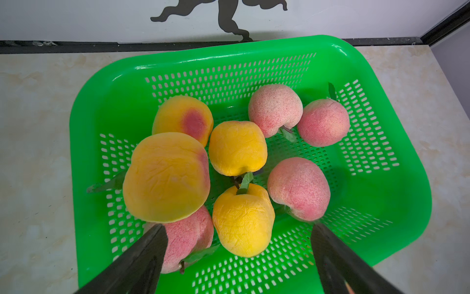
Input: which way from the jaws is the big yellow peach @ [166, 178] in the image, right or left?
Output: left
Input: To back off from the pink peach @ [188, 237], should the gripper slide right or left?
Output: right
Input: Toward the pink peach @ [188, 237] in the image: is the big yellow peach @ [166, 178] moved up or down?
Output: down
